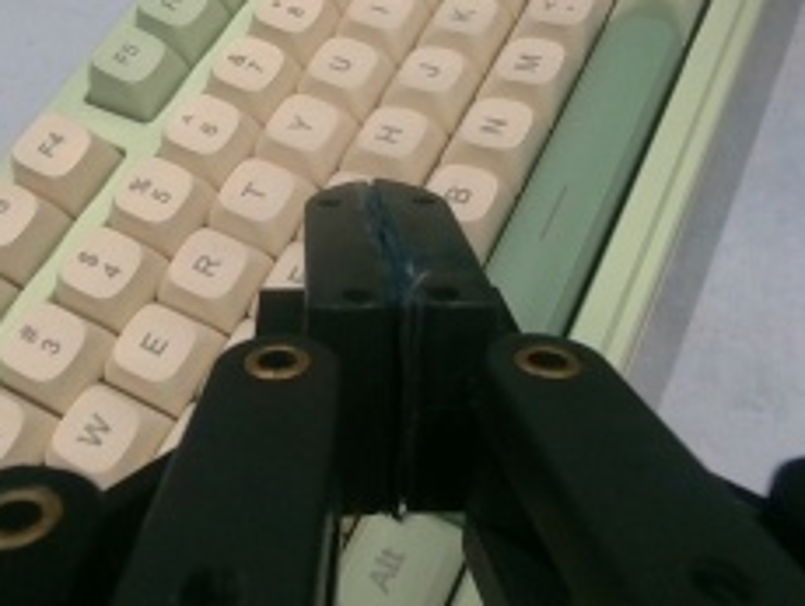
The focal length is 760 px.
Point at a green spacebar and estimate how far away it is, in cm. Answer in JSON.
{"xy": [547, 253], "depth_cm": 13.9}
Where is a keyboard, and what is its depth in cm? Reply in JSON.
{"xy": [470, 36], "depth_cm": 16.8}
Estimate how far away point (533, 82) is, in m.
0.159
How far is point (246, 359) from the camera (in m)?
0.075
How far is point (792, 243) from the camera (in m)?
0.162
